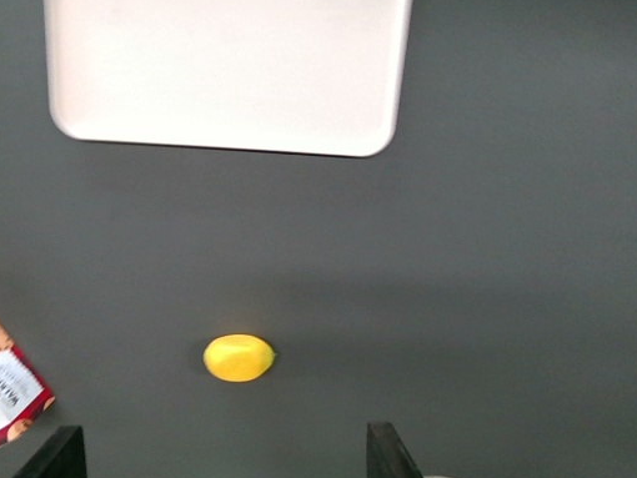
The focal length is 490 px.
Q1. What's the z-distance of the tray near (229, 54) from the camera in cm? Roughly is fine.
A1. 53 centimetres.

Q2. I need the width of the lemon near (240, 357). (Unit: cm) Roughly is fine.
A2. 6 centimetres.

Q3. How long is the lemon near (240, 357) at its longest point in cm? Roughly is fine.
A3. 9 centimetres.

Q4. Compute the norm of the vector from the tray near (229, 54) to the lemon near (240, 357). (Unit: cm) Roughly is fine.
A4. 34 centimetres.

